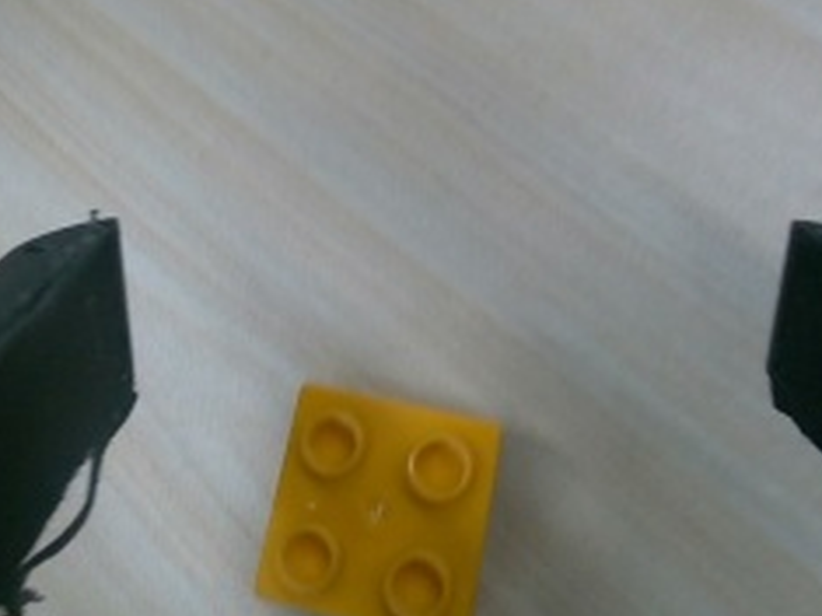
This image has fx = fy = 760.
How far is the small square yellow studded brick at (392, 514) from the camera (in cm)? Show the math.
Real size ≈ 3.1 cm
Edge pixels: (276, 491), (485, 533)
Size in the image = √((485 − 276)² + (533 − 491)²) = 213 px
Distance from the camera = focal length × real size ÷ size in the image = 760 × 3.1 ÷ 213 = 11.1 cm
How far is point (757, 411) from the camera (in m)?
0.126
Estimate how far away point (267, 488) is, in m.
0.133
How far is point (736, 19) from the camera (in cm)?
14.7
